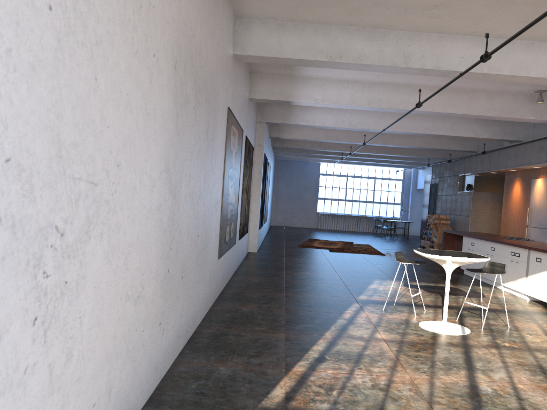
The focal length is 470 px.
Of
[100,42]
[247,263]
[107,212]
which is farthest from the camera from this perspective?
[247,263]

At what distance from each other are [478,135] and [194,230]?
1011 centimetres

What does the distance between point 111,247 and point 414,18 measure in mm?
5321

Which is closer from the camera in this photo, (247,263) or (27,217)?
(27,217)

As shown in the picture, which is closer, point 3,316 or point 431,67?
point 3,316

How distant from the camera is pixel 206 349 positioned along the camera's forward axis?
451 centimetres

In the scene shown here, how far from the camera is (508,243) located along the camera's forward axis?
8798mm

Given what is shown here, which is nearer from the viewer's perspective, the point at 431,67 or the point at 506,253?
the point at 431,67

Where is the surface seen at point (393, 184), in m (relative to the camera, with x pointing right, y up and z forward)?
(5.45, 1.69, 25.83)

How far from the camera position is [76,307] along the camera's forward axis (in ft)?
6.70

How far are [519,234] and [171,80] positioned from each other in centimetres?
1190

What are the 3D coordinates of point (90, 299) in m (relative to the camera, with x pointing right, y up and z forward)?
(-0.94, -0.39, 2.19)

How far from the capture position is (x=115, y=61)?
230 cm

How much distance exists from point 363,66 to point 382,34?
0.49 meters

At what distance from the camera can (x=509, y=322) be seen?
653cm

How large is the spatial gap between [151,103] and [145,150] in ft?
0.99

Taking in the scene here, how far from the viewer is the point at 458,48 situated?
671 cm

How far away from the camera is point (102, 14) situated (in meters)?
2.10

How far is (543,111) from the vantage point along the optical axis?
9.68 meters

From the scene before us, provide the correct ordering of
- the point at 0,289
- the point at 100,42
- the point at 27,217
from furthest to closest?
the point at 100,42
the point at 27,217
the point at 0,289

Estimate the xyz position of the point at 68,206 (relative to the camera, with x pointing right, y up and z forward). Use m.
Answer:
(-0.91, 0.03, 1.90)

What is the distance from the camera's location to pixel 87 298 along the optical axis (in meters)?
2.16

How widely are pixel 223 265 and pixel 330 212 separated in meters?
18.9
